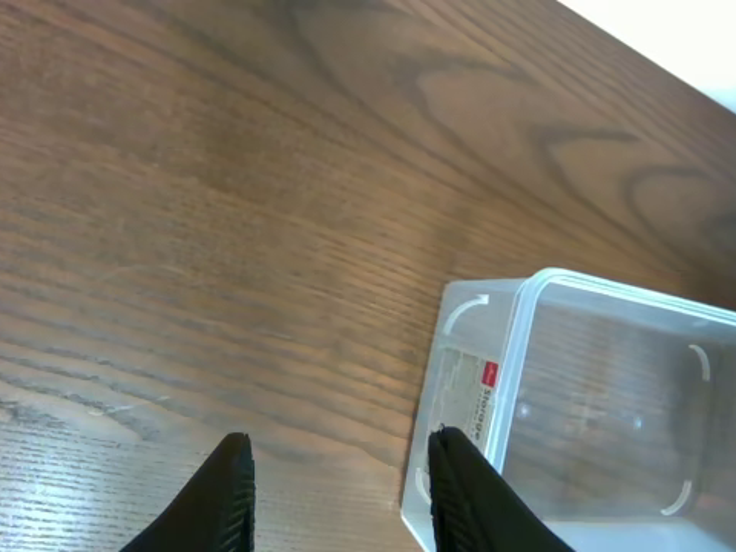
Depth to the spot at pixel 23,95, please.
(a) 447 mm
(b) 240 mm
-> (b)
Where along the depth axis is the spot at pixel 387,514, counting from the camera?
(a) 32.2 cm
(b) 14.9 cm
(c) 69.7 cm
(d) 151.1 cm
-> (a)
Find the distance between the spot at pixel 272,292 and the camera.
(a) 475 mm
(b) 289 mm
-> (b)
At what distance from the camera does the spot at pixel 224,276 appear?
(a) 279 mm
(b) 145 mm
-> (a)
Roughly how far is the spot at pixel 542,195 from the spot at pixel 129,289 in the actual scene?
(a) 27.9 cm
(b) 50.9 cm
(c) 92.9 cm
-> (a)
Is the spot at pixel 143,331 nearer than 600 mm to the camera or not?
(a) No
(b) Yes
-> (b)
